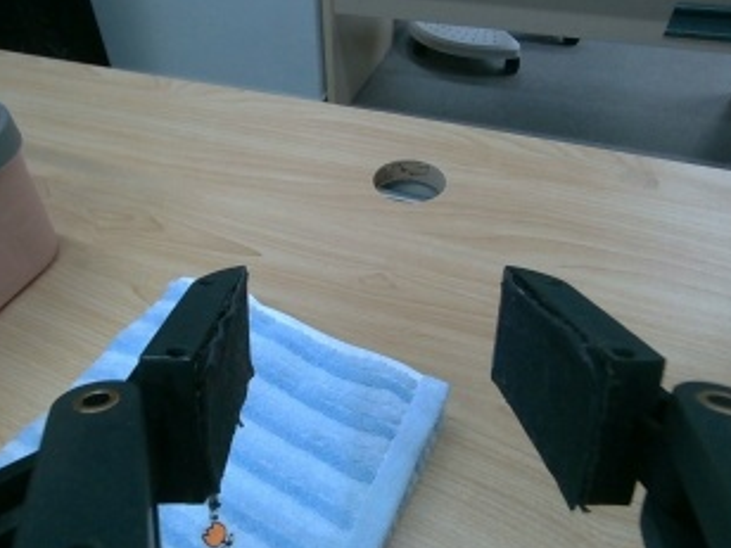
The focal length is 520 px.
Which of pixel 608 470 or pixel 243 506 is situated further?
pixel 243 506

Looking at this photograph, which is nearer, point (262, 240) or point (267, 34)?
point (262, 240)

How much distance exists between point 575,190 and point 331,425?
0.777 ft

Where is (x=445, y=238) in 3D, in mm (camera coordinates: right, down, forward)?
(47, -22, 317)

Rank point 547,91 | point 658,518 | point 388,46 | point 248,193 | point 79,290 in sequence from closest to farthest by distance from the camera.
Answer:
point 658,518 → point 79,290 → point 248,193 → point 547,91 → point 388,46

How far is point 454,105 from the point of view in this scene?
63.35 inches

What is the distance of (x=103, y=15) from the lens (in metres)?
1.412

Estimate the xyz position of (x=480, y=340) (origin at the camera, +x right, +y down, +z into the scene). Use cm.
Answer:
(5.7, 3.3, 26.4)

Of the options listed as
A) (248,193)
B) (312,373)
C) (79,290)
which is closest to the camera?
(312,373)

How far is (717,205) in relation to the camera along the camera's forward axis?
341 millimetres

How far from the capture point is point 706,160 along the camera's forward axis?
1.401 metres

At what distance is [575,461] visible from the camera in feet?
0.251

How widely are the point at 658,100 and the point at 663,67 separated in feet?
0.822

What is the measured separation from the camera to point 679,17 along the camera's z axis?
43.77 inches

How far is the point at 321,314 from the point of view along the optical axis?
275 millimetres

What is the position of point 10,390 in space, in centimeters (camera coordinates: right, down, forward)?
(-17.4, 5.7, 24.0)

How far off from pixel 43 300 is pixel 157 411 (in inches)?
10.30

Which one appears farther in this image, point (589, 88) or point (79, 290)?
point (589, 88)

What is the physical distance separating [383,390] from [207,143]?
0.269 meters

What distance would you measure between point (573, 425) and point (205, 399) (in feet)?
0.174

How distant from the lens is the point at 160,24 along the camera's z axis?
1409mm

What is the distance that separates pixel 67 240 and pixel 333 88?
127.9 cm

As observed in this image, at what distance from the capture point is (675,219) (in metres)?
0.331
